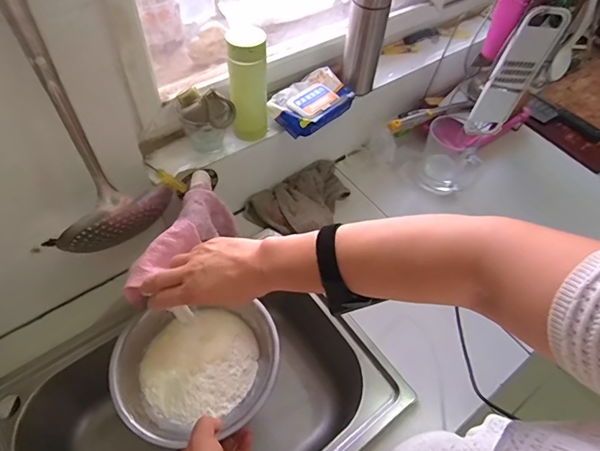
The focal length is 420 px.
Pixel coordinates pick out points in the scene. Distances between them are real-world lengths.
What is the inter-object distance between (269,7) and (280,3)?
3.6 centimetres

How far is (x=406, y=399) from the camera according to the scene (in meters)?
0.66

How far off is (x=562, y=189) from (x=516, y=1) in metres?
0.54

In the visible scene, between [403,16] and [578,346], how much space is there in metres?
0.91

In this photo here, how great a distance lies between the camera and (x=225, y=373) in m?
0.58

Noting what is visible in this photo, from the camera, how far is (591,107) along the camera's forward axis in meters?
1.22

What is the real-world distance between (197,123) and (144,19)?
1.053 ft

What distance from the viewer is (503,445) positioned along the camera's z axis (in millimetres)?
304

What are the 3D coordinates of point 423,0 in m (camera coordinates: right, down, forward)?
(0.289, -0.528, 0.954)

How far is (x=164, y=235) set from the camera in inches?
22.70

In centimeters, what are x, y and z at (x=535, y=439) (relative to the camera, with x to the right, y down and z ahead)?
(15.8, 14.2, 28.7)

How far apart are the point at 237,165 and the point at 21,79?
49.4 centimetres

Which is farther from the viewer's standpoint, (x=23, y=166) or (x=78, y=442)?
(x=78, y=442)

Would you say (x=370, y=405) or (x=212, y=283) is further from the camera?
(x=370, y=405)

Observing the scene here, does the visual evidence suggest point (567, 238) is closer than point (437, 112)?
Yes

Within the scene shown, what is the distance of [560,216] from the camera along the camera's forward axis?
3.503ft

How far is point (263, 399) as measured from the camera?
1.714 ft

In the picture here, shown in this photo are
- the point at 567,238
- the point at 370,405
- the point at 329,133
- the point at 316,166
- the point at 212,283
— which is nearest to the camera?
the point at 567,238

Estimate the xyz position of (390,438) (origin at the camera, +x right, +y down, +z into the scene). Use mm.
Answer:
(134, 314, 638)

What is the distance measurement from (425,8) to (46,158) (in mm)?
873

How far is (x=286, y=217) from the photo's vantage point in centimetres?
81.4

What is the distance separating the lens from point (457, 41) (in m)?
0.98

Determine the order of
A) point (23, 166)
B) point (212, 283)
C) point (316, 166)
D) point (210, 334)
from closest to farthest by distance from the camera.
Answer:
point (212, 283) < point (23, 166) < point (210, 334) < point (316, 166)
